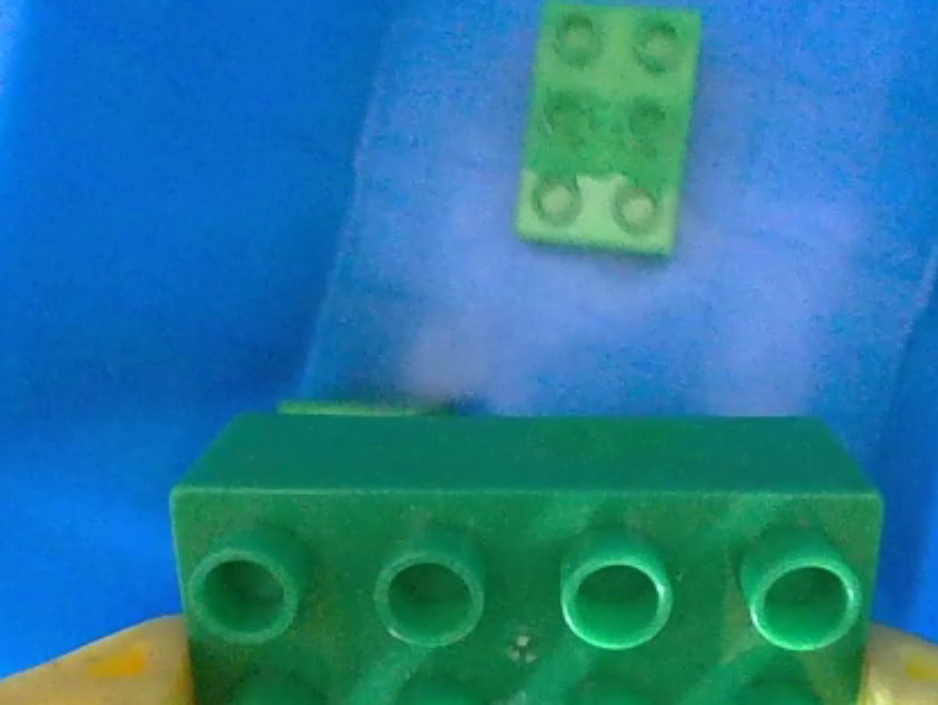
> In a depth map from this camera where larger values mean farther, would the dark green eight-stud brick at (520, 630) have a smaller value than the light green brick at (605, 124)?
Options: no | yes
yes
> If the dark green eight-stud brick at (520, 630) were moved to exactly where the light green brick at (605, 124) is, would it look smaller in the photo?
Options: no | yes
yes
